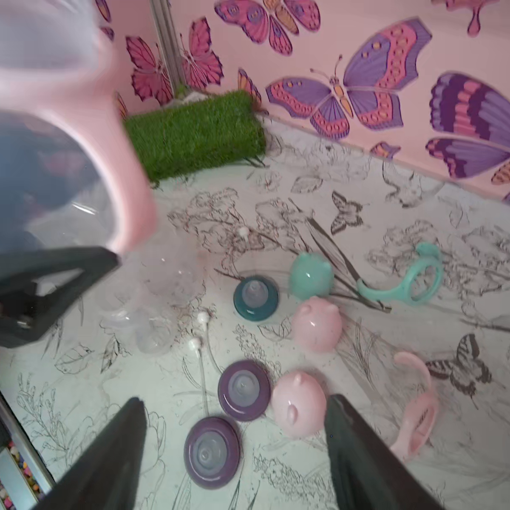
The forward offset of the pink cap at (299, 399) from the gripper's fingertips along the approach axis is 6.4 inches.
The off-center distance of the pink cap at (299, 399) from the gripper centerline is 2.9 inches to the right.
